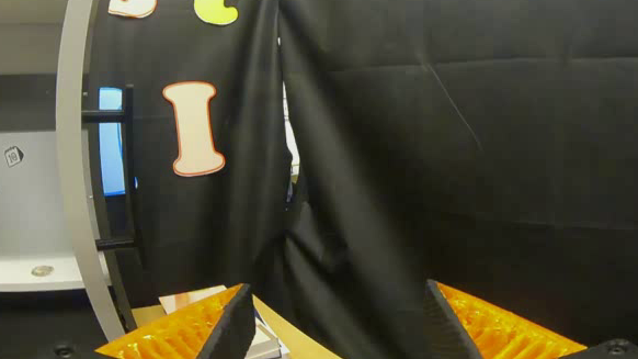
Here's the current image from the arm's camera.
[INFO] the spot at pixel (232,44) z-depth (inches): 40.5
[INFO] excess range of the spot at pixel (218,195) relative to the spot at pixel (468,144) (inches): 15.5
[INFO] deeper object, the spot at pixel (266,18) vs the spot at pixel (390,76): spot at pixel (266,18)
[INFO] depth reading for the spot at pixel (289,302) (inches): 50.1
[INFO] estimated depth of the spot at pixel (321,278) (inches): 46.6
